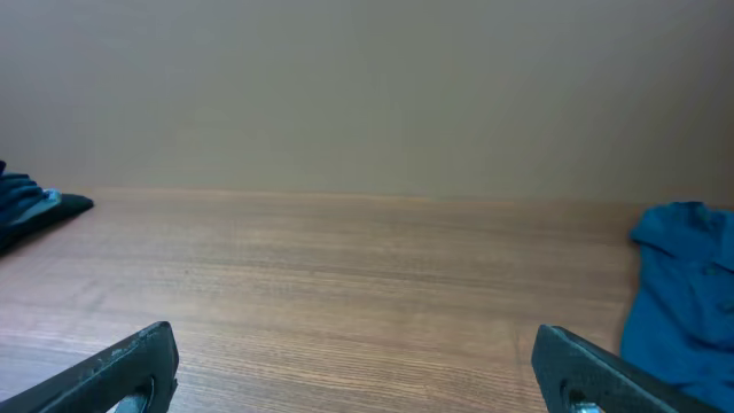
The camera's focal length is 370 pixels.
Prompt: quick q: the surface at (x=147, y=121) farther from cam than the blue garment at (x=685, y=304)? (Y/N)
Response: Y

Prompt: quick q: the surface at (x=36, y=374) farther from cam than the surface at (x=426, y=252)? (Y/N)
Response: N

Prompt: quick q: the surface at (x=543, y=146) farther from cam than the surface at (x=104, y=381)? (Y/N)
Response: Y

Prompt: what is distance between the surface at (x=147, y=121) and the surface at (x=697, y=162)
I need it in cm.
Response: about 87.5cm

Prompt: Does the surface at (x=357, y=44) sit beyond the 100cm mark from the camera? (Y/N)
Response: N

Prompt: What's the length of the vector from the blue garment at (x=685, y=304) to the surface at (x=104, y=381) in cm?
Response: about 44.1cm

